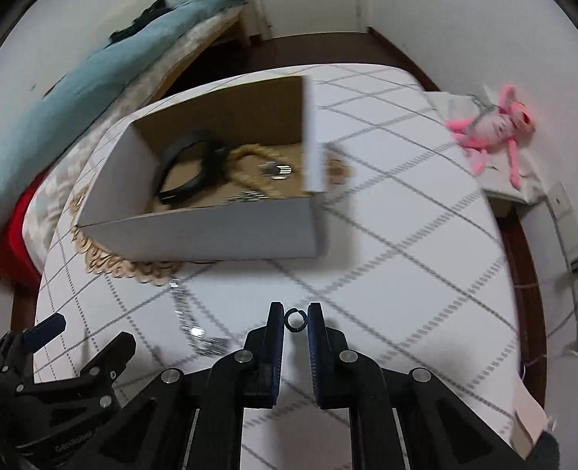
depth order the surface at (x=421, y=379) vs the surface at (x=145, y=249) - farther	the surface at (x=145, y=249)
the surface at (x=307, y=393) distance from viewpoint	119 millimeters
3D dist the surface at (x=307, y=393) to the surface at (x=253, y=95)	216 millimeters
